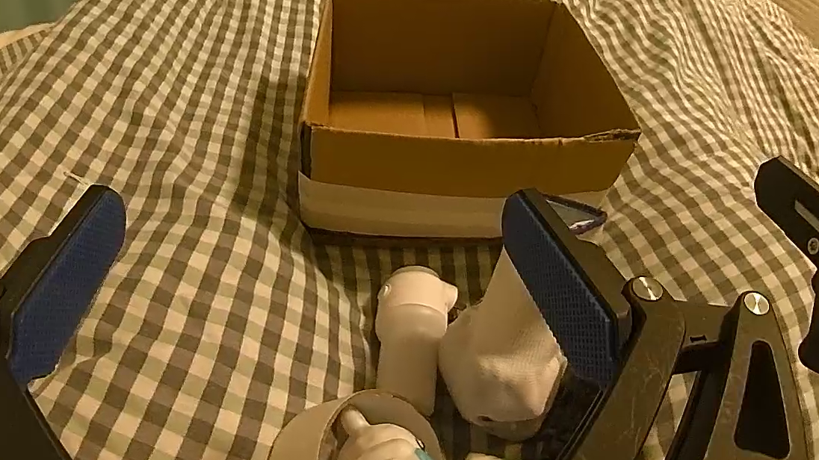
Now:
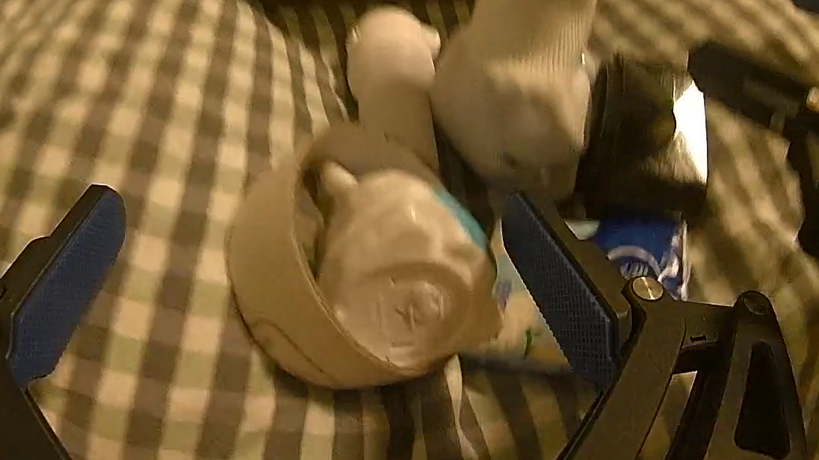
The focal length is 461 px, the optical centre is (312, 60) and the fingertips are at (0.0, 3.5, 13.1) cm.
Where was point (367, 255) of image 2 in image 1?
out of view
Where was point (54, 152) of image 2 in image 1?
[144, 380]
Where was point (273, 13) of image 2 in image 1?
[321, 257]
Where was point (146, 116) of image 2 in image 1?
[216, 363]
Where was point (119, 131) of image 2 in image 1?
[195, 372]
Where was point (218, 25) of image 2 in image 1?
[275, 281]
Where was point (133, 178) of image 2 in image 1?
[205, 409]
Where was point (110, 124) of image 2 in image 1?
[189, 366]
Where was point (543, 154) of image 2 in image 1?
[512, 417]
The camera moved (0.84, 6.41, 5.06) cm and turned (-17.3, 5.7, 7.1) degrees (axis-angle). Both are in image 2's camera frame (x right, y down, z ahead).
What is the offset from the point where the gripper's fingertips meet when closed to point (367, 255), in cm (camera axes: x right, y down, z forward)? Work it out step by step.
Same point in image 1: out of view, so can't triangulate
Depth by eye ≈ 9.9 cm
Right of the camera ≈ 1.3 cm
Down from the camera ≈ 4.5 cm
Offset = (right, down, depth) - fingertips = (1.3, 4.5, 9.9) - (0.0, 3.5, 13.1) = (1.3, 1.0, -3.2) cm
If I closed now, would that point be between the fingertips? maybe
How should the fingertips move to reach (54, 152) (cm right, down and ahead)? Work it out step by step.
Same point in image 1: (144, 380)
Lens distortion: large, but it mostly cancels out here
With the camera's turn undone = (144, 380) rotated by (17.3, -5.7, -7.1) degrees = (148, 230)
Shift in x = 148 - 54 = 94 px
Pixels from centre = 148 - 312 = -164 px
Depth = (focal length * move right - pixels from centre * move ahead) / shift = (461 * 0.84 - (-164) * 5.06) / 94 = (387.24 - (-829.84)) / 94 = 1217.08 / 94 = 12.9 cm
Right of the camera ≈ -8.3 cm
Down from the camera ≈ 3.0 cm
Offset = (right, down, depth) - fingertips = (-8.3, 3.0, 12.9) - (0.0, 3.5, 13.1) = (-8.3, -0.5, -0.2) cm
If I closed now, would that point be between the fingertips? no
